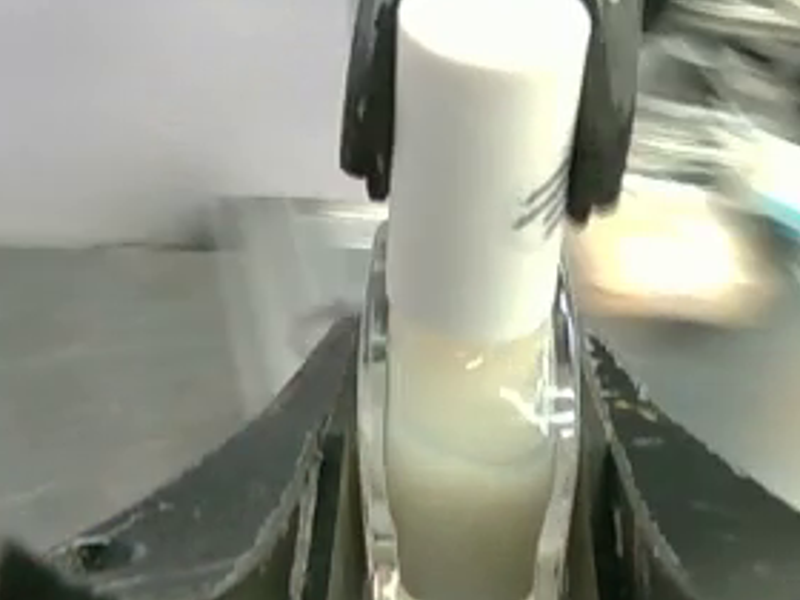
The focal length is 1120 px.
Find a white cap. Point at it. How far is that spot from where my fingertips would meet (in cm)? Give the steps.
Where the fingertips would meet: at (469, 336), depth ≈ 14.9 cm
White cap: at (487, 35), depth ≈ 9.3 cm
Ahead = object depth - fingertip depth = 9.3 - 14.9 = -5.6 cm
Right of the fingertips ≈ 0.2 cm
Down from the fingertips ≈ -3.2 cm
Total distance = sqrt(ahead^2 + right^2 + down^2) = sqrt((-5.6)^2 + 0.2^2 + (-3.2)^2) = 6.5 cm
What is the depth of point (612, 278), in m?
0.850
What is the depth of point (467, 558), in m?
0.111
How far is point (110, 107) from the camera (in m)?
0.774
